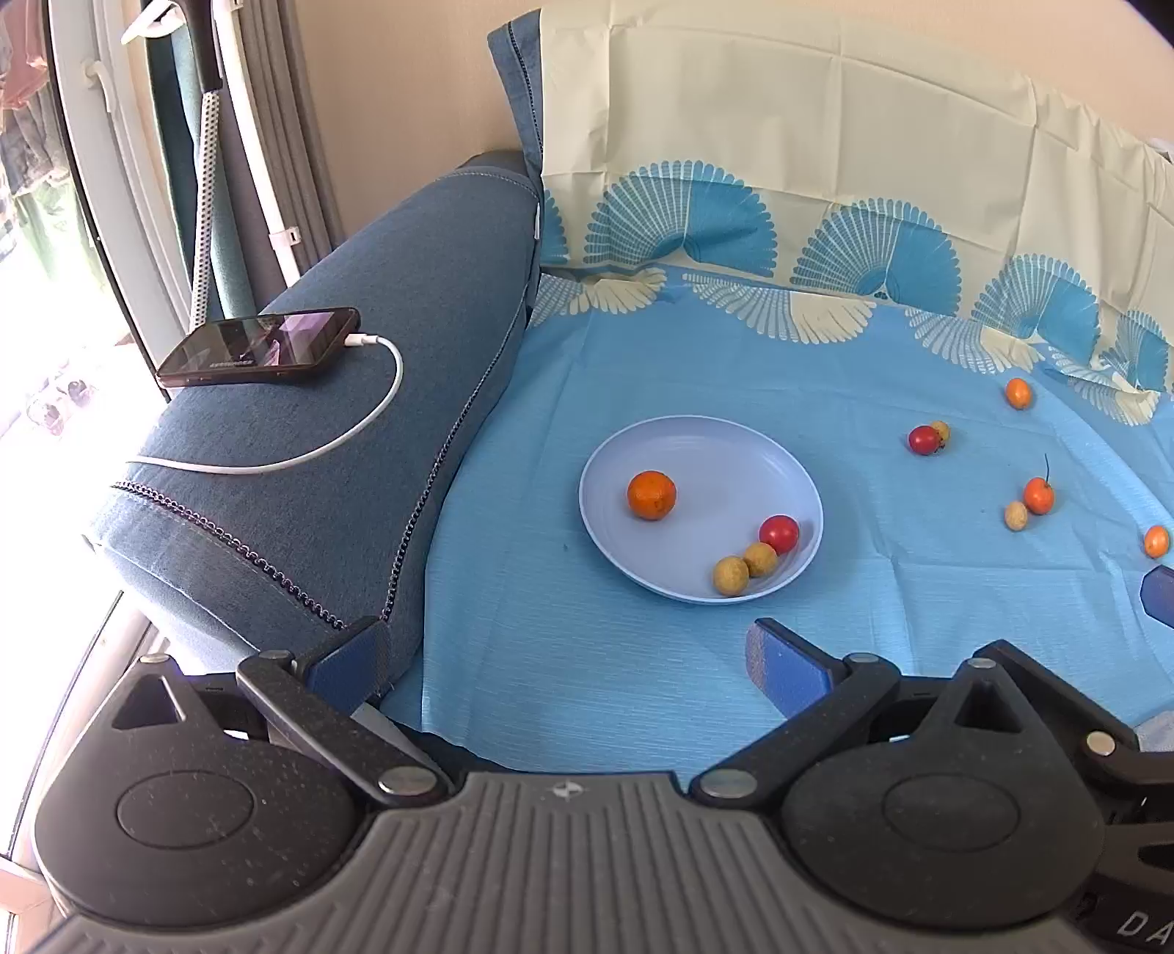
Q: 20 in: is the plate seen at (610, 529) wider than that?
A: No
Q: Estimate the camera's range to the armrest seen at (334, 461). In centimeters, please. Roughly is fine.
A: 31 cm
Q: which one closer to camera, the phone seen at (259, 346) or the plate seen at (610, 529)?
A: The phone
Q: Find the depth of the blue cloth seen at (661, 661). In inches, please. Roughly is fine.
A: 14 in
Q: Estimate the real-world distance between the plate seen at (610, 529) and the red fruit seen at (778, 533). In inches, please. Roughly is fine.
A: 5 in
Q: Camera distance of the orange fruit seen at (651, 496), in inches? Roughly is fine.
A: 16 in
